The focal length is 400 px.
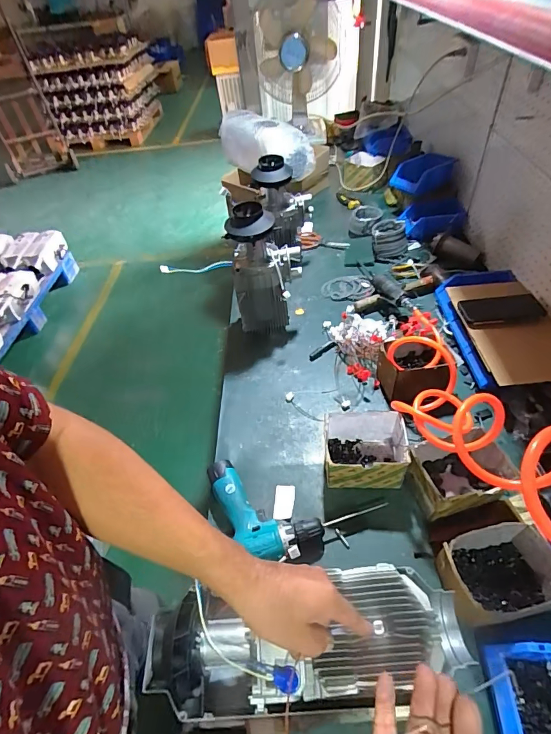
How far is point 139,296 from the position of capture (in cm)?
231.8

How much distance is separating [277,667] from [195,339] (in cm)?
176.6

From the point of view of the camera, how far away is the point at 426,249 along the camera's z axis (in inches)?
49.51

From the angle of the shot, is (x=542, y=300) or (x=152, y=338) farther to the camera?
(x=152, y=338)

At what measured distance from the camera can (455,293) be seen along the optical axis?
3.311 feet

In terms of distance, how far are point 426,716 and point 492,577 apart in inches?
14.28

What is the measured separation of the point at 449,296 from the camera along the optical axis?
102.1 cm

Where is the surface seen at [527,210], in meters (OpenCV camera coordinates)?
(0.643, -0.400, 1.013)

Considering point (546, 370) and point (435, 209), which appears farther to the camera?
point (435, 209)

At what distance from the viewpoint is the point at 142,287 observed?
2.378 metres

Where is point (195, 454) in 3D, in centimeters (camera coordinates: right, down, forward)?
(-34.8, 37.9, 171.8)

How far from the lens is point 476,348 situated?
85.8 centimetres

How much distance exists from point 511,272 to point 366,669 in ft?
3.271

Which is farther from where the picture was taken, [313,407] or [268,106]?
[268,106]

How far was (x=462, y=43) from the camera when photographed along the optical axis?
110.5 centimetres

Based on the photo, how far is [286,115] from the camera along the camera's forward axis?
1951 mm

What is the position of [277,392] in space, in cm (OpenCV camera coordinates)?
(0.5, 6.0, 92.7)

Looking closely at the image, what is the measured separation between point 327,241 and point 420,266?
1.083ft

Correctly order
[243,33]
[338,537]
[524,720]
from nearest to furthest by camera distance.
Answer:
[524,720], [338,537], [243,33]

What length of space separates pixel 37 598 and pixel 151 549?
5.44 inches

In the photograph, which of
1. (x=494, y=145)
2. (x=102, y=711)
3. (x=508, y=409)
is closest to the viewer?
(x=102, y=711)

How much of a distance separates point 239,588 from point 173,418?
1.531m

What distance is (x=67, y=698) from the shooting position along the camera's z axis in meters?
0.279
